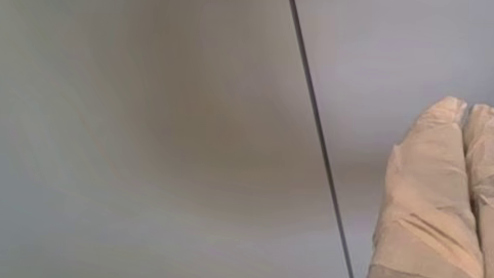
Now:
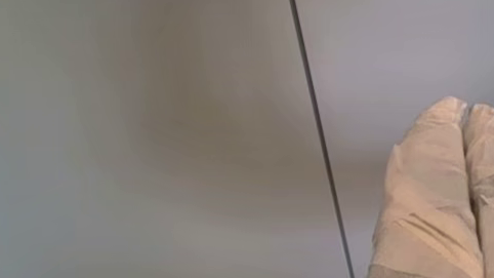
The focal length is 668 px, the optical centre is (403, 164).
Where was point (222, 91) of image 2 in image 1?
[221, 92]
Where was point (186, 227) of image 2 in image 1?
[185, 227]
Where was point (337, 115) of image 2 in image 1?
[336, 115]
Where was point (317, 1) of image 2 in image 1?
[316, 1]
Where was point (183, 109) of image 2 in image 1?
[183, 109]
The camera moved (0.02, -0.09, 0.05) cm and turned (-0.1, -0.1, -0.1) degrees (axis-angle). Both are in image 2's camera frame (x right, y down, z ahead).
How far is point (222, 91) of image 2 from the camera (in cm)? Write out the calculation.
Same point in image 1: (221, 92)
Lens distortion: small
With the camera's turn undone = (221, 92) rotated by (0.1, 0.1, 0.1) degrees = (222, 91)
Disparity in x = 222 - 222 = 0 px, too small to triangulate
Depth: about 54.2 cm
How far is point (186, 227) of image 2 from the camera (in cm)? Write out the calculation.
Same point in image 1: (185, 227)
Lens distortion: small
With the camera's turn undone = (185, 227) rotated by (0.1, 0.1, 0.1) degrees = (186, 225)
Disparity in y = 225 - 227 = -2 px, too small to triangulate
Depth: about 65.8 cm
